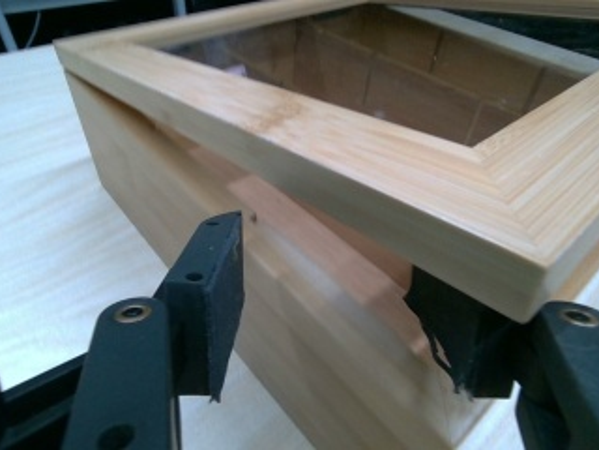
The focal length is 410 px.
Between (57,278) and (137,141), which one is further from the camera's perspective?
(57,278)

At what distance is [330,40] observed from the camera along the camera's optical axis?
0.269 meters

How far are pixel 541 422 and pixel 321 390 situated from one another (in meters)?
0.055

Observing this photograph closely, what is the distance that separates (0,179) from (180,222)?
16.9cm

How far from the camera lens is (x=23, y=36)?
69.24 inches

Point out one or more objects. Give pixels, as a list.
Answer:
- glass-windowed framed lid (420, 160)

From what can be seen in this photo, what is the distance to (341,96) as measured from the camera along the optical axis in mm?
275

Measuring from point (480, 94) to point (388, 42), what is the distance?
3.30 inches

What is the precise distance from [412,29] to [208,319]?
0.278 meters

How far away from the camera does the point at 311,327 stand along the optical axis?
9.5 cm

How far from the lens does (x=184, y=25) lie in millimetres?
233

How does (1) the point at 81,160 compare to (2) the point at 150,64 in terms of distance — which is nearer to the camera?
(2) the point at 150,64

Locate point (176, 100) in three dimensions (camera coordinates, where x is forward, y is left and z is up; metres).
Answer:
(0.120, 0.036, 0.037)

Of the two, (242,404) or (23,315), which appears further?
(23,315)

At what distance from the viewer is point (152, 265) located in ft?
0.683

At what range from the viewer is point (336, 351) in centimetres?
9.1

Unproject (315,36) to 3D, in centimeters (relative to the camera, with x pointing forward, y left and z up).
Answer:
(28.1, -1.1, 13.0)

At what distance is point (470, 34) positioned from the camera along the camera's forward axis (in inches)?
10.06
